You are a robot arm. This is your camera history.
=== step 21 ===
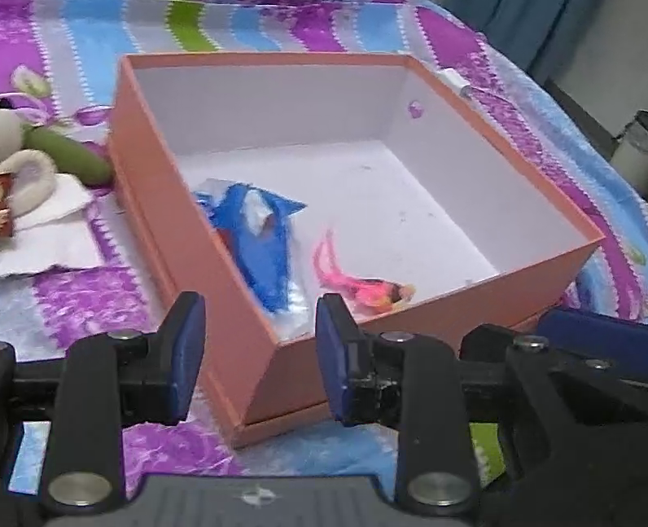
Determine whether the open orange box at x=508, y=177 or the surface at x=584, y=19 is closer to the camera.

open orange box at x=508, y=177

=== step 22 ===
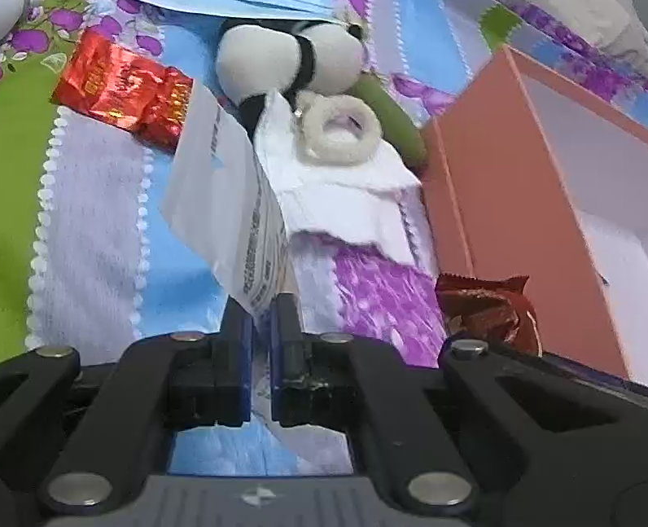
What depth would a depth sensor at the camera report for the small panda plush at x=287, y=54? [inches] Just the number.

15.6

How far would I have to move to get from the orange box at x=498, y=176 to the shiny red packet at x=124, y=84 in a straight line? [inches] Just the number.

10.0

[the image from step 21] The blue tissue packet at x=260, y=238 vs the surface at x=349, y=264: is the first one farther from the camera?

no

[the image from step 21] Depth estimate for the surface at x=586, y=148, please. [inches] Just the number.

32.5

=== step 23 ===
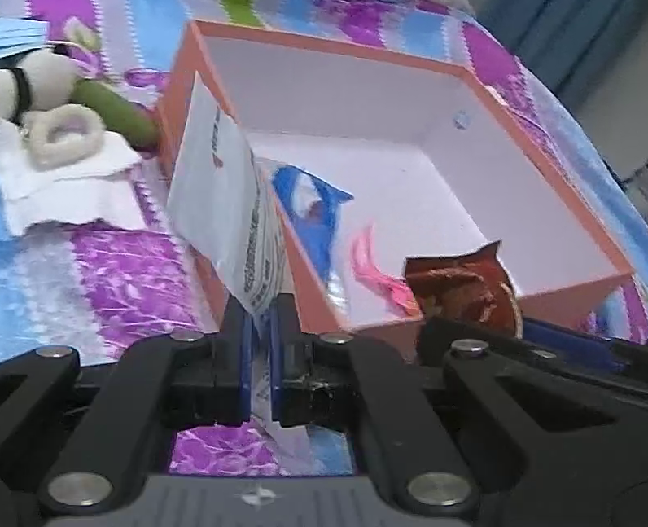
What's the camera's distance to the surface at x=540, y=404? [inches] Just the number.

3.6

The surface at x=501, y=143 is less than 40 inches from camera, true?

yes

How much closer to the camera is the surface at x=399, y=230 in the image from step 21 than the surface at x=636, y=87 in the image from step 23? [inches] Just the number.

64.2

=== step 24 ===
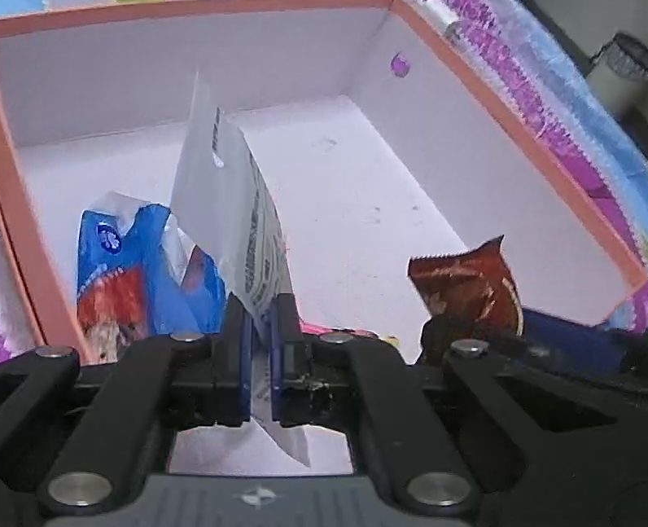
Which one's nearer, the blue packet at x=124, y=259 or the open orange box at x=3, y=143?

open orange box

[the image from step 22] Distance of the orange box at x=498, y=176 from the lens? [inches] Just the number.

15.8

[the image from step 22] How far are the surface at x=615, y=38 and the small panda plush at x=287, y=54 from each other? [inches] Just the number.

28.2

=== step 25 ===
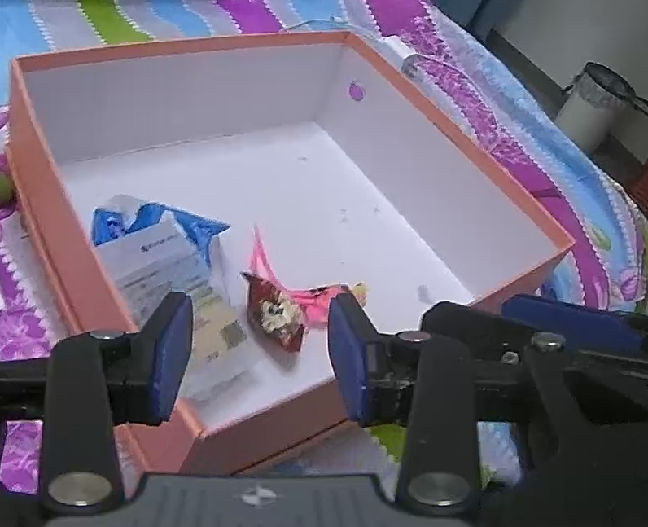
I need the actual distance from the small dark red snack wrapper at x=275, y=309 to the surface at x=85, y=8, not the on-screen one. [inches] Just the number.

18.1

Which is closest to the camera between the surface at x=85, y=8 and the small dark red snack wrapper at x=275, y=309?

small dark red snack wrapper at x=275, y=309

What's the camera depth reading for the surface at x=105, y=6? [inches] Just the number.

25.8

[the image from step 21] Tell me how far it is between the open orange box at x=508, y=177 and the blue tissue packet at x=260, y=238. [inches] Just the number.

10.4

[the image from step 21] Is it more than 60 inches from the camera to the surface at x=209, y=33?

no

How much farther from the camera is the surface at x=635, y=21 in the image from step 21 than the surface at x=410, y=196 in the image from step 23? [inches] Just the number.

57.6

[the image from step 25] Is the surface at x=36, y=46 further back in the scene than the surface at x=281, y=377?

yes

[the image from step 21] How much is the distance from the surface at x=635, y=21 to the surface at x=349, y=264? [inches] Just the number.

87.0

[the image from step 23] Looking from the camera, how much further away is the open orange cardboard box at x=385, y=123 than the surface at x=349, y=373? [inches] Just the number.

22.8

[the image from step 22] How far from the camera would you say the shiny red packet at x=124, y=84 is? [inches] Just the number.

14.1

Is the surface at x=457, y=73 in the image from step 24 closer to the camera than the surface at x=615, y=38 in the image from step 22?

yes

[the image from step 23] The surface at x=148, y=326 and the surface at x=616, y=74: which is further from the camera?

surface at x=616, y=74

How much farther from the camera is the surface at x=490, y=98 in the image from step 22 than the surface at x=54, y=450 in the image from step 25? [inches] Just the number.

14.1

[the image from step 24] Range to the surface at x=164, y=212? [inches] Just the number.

13.5

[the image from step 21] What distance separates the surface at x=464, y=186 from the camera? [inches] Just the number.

25.4

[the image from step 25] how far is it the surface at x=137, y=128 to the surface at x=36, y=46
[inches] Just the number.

7.2

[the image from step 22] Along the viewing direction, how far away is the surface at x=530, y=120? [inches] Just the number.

15.1

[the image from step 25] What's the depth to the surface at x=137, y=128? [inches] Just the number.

20.3

